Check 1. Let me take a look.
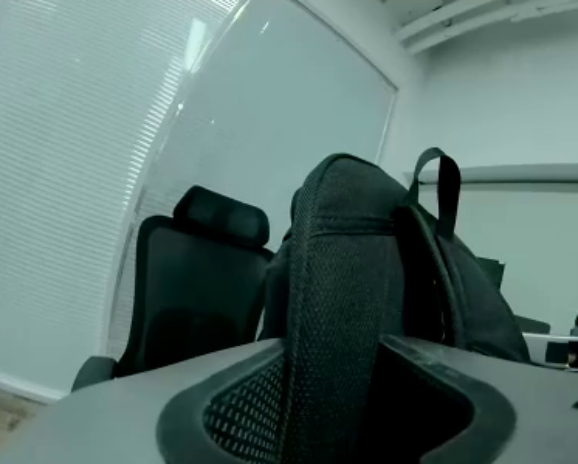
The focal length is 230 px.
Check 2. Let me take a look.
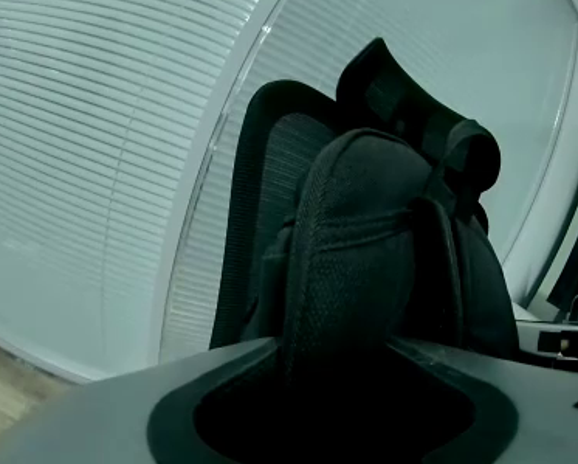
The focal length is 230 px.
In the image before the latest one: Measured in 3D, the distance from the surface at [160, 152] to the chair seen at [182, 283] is 55 centimetres.
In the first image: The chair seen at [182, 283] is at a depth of 81 centimetres.
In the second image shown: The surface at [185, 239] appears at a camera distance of 54 centimetres.
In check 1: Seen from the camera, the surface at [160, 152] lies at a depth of 93 centimetres.
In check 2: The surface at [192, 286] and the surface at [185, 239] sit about 13 centimetres from each other.
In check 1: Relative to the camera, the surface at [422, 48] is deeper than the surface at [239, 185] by 35 centimetres.
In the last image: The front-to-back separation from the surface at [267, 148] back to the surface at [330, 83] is 17 centimetres.
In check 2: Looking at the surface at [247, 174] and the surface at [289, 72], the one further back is the surface at [289, 72].
